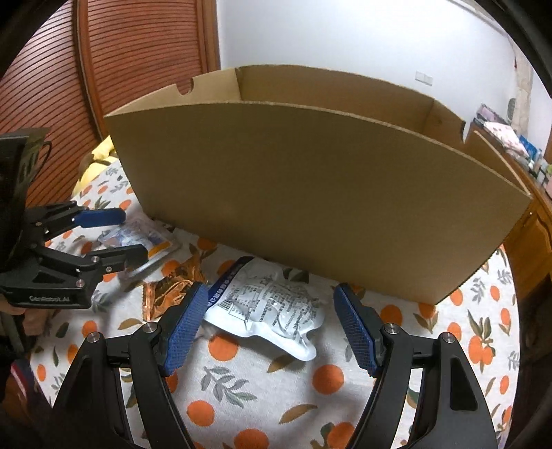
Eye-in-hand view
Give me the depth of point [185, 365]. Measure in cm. 11.4 centimeters
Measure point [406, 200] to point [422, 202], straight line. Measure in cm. 0.9 centimeters
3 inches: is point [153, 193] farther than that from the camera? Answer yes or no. yes
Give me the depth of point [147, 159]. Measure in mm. 136 millimeters
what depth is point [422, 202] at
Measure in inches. 3.2 inches
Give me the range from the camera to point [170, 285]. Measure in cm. 13.8 centimeters
